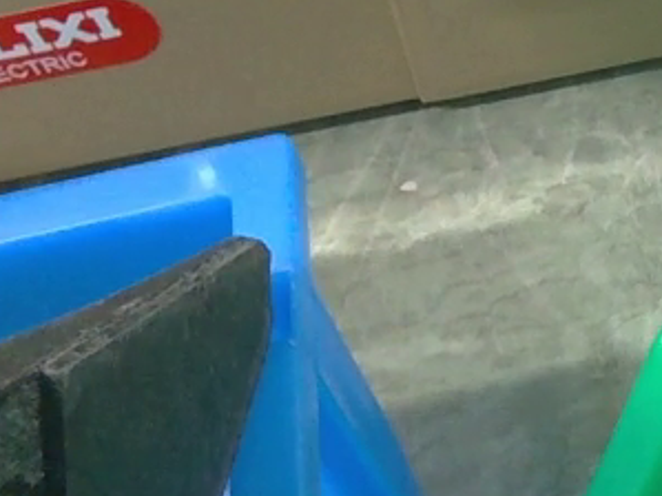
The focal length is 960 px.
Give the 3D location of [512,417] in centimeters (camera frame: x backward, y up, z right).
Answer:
(-25.8, -4.5, 4.8)

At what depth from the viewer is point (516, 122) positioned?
31.1 cm

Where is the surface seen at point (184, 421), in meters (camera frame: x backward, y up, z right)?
(-0.128, -0.021, -0.017)

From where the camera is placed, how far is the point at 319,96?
0.310 metres

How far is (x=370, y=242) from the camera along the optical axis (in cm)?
30.1

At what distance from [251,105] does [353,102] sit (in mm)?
31

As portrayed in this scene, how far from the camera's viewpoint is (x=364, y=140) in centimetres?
32.3

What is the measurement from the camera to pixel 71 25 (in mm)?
279

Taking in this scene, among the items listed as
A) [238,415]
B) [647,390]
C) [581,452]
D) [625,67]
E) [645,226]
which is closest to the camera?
[238,415]

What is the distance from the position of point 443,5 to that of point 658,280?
10.1cm

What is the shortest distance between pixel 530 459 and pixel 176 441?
145 mm

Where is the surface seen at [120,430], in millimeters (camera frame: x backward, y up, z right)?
(-114, -19, -21)

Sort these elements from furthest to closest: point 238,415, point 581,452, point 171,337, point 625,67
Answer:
1. point 625,67
2. point 581,452
3. point 238,415
4. point 171,337

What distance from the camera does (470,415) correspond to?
0.262 m

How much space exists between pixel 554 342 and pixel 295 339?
5.04 inches

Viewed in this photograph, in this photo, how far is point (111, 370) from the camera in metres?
0.111

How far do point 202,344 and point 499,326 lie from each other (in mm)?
154

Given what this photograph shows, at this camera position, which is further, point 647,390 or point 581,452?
point 581,452

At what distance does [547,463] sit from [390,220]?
9.2cm

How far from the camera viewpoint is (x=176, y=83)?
0.990 feet

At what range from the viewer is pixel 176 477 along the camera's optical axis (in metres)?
0.127

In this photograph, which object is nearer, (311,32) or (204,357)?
(204,357)

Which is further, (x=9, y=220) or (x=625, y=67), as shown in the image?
(x=625, y=67)
